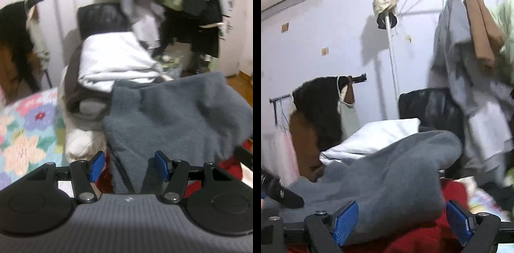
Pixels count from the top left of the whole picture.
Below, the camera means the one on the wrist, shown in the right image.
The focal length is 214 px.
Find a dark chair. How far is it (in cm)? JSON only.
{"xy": [428, 106], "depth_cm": 105.7}
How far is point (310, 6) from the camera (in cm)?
135.8
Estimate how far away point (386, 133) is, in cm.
47.1
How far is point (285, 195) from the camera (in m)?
0.167
